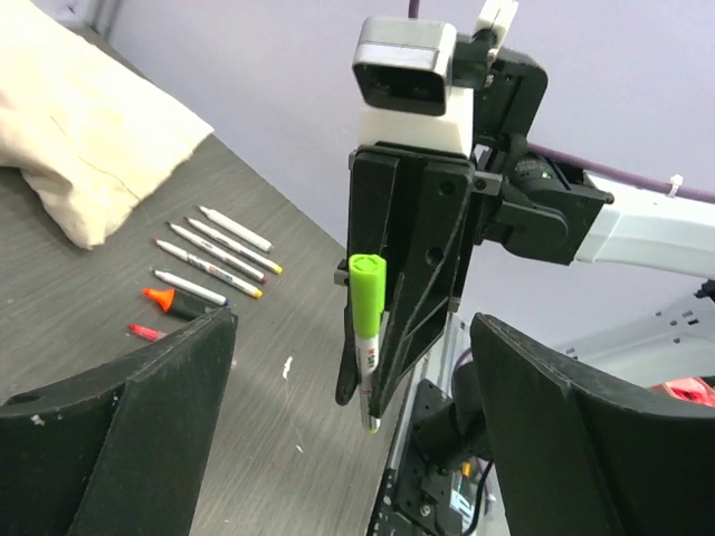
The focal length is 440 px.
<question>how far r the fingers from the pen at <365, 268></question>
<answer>around 2.0 cm</answer>
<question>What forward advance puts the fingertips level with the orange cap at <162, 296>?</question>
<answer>around 16.8 cm</answer>
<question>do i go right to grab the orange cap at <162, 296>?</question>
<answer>no</answer>
